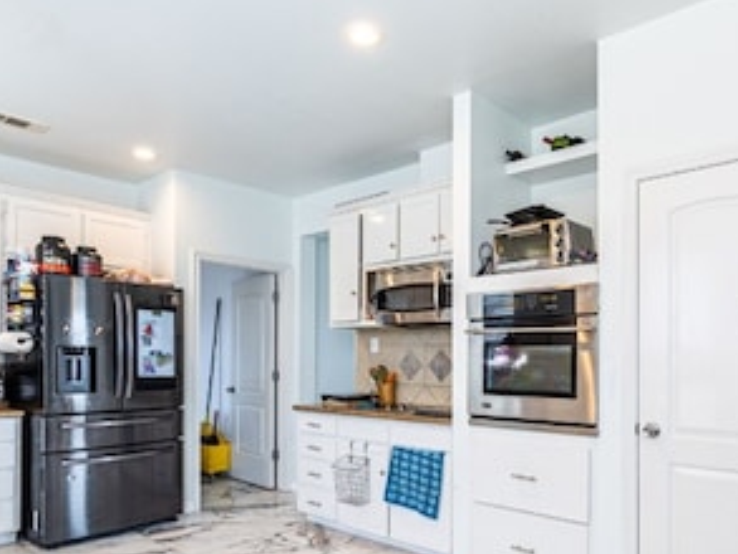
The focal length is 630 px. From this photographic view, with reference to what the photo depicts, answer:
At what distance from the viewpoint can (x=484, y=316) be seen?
3193 millimetres

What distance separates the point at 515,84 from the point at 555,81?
207mm

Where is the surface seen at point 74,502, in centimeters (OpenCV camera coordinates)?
(-182, 143, 395)

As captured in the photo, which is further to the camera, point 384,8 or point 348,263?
point 348,263

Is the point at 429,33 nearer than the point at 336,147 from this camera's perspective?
Yes

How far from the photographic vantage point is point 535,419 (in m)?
2.89

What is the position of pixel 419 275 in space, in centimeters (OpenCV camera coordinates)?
(35, 2, 412)

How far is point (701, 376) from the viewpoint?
2.32 metres

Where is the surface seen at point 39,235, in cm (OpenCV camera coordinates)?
(-220, -23, 460)

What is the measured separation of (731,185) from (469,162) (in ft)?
4.61

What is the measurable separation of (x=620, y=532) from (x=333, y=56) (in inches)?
101

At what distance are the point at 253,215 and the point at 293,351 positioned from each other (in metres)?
1.18

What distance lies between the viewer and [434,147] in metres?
4.42

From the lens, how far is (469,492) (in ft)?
10.2

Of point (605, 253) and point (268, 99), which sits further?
point (268, 99)

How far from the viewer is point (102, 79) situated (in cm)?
354

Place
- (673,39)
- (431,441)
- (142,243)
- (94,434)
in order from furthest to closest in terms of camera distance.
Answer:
(142,243), (94,434), (431,441), (673,39)

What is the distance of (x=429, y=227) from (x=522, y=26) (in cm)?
149

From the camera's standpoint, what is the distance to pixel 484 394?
3139 millimetres

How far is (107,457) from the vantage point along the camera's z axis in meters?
4.12

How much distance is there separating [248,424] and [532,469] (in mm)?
3674

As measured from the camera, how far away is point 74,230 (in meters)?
4.73

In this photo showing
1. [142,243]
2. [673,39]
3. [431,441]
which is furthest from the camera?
[142,243]
